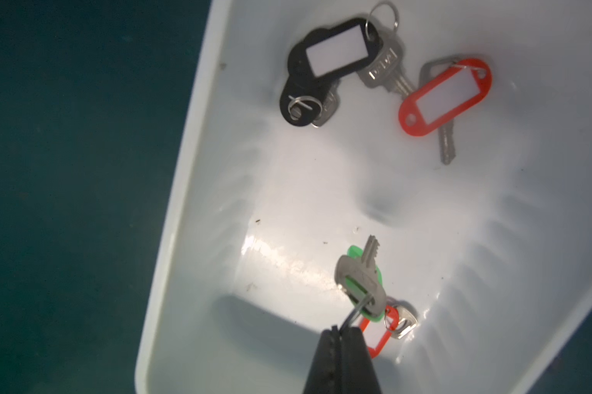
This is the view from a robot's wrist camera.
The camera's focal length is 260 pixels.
Figure out the length of the black-tagged key at (336, 51).

Approx. 46 millimeters

How far does the black-tagged key at (336, 51) lie from the point of view of this shot?

Approx. 125 millimeters

